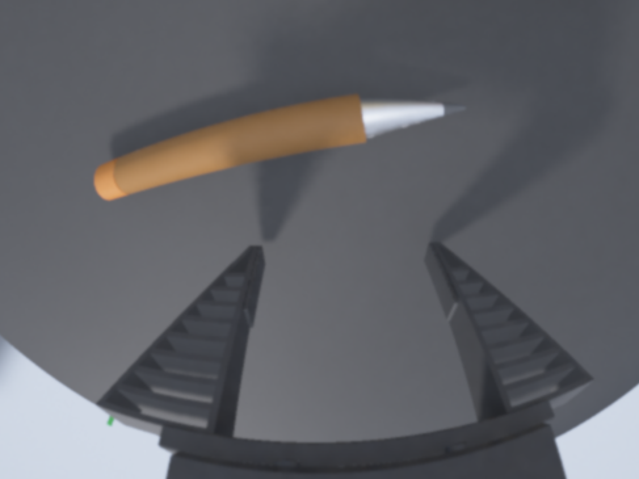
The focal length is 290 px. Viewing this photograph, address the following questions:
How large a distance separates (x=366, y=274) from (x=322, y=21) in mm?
103

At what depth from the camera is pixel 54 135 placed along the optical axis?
3.45 inches

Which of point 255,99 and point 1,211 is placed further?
point 1,211

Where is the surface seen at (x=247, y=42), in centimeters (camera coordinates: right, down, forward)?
(-2.3, -6.1, 7.4)

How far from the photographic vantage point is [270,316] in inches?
5.87

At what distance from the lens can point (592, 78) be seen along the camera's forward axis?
0.067 metres

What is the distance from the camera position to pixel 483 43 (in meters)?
0.069

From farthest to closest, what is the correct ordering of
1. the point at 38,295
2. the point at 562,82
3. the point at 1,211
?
the point at 38,295 → the point at 1,211 → the point at 562,82

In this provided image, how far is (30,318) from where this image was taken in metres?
0.195

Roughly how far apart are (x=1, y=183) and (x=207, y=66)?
169 mm

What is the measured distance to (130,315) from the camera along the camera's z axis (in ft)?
0.525

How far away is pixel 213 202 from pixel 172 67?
54 mm

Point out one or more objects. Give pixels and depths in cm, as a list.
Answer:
- marker (263, 139): 7.8 cm

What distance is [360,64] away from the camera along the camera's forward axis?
0.078 meters

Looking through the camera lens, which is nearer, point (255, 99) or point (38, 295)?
point (255, 99)

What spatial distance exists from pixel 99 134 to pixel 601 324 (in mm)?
389

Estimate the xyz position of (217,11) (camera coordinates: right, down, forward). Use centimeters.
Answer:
(-3.2, -7.1, 6.7)

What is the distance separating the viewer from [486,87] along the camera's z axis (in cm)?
7.8
